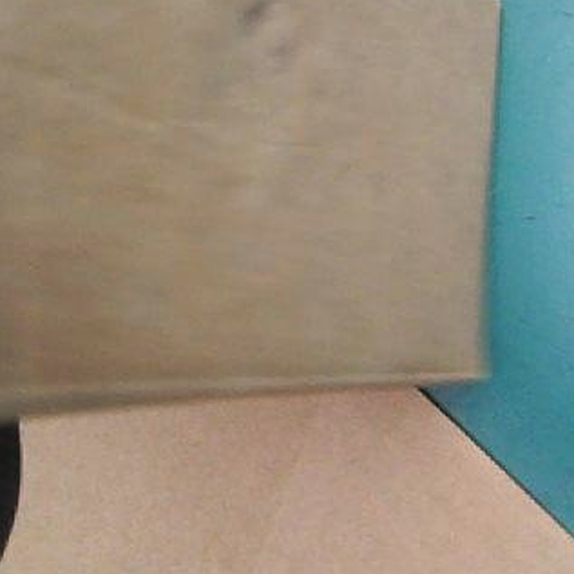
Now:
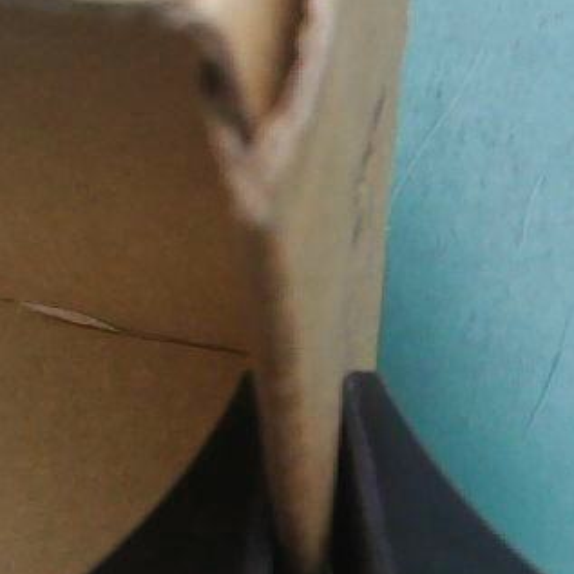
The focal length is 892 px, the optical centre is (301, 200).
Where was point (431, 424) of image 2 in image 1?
[515, 6]
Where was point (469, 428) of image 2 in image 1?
[561, 15]
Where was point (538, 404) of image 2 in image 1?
out of view
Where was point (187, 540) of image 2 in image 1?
on the gripper
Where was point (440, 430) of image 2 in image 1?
[525, 14]
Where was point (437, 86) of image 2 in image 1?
out of view
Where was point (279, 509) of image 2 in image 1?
on the gripper
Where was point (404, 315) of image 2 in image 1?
out of view
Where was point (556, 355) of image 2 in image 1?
out of view
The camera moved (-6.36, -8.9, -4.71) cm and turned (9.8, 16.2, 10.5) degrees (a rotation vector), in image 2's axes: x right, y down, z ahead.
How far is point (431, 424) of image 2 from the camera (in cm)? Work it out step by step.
In image 1: (515, 6)
Lens distortion: small
Without the rotation = (515, 6) rotated by (-9.8, -16.2, -10.5) degrees = (234, 153)
Shift in y = 153 − 424 = -271 px
Pixels from centre = 153 − 200 = -47 px
Depth = (focal length × move down − pixels from centre × move ahead) ÷ shift = (892 × (-8.9) − (-47) × (-4.71)) ÷ (-271) = (-7938.8 − 221.37) ÷ (-271) = -8160.17 ÷ (-271) = 30.1 cm
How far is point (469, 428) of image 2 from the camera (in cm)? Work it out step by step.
In image 1: (561, 15)
Lens distortion: small
Without the rotation = (561, 15) rotated by (-9.8, -16.2, -10.5) degrees = (278, 155)
Shift in y = 155 − 428 = -273 px
Pixels from centre = 155 − 200 = -45 px
Depth = (focal length × move down − pixels from centre × move ahead) ÷ shift = (892 × (-8.9) − (-45) × (-4.71)) ÷ (-273) = (-7938.8 − 211.95) ÷ (-273) = -8150.75 ÷ (-273) = 29.9 cm
